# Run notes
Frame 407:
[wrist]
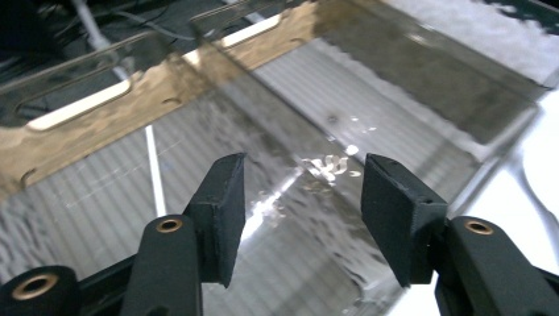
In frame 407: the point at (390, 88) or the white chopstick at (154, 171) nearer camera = white chopstick at (154, 171)
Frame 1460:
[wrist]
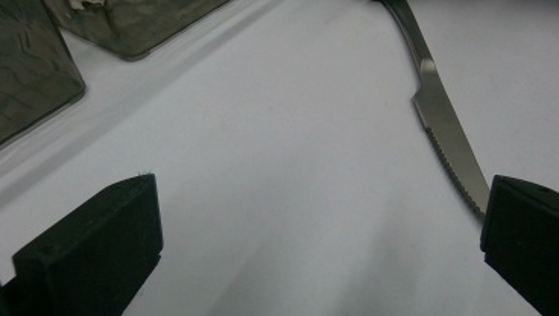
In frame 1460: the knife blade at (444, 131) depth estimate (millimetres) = 180
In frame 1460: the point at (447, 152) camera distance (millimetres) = 169
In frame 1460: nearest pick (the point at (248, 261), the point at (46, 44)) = point at (248, 261)
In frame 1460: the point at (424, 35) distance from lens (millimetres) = 249
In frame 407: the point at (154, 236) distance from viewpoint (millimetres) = 63
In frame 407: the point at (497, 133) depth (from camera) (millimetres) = 251
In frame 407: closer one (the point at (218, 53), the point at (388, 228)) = point at (388, 228)
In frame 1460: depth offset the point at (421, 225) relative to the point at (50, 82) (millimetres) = -23
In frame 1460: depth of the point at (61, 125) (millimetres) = 174
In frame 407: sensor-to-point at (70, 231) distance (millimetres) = 217
